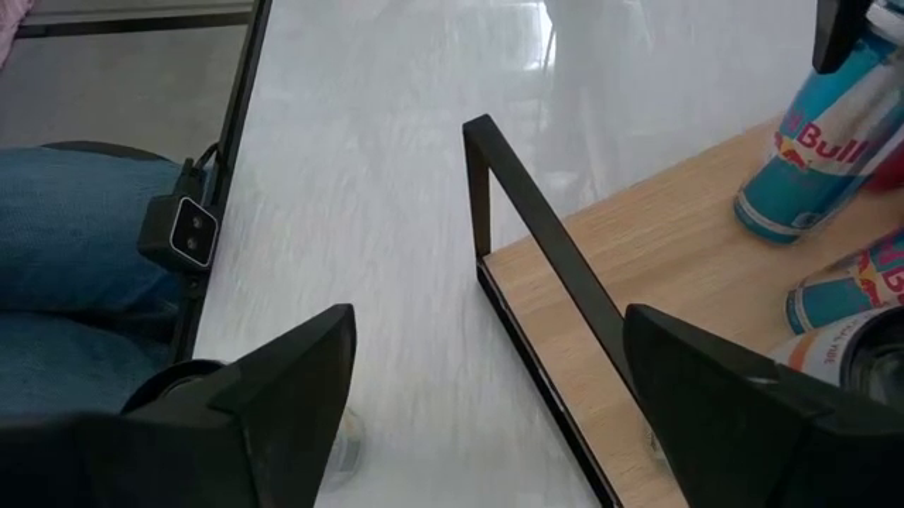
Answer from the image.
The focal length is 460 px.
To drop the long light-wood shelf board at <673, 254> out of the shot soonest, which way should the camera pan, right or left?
left
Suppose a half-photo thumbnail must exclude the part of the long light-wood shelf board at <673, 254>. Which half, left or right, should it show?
left
